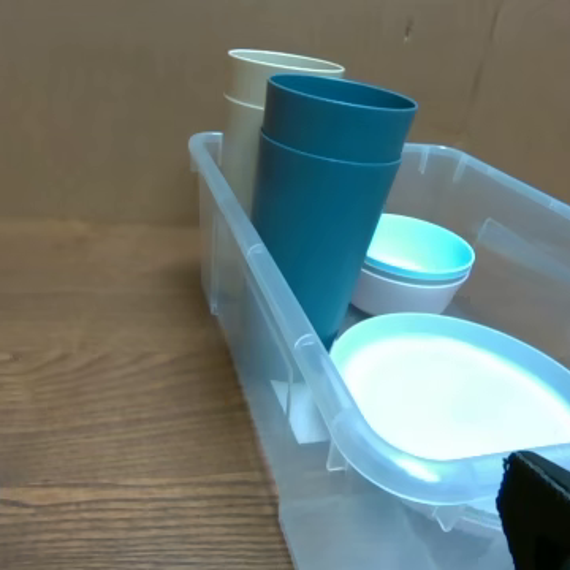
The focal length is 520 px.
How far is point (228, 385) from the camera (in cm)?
37.1
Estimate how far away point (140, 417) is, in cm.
33.3
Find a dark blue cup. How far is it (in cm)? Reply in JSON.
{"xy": [339, 119], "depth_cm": 27.1}
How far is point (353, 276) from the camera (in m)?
0.341
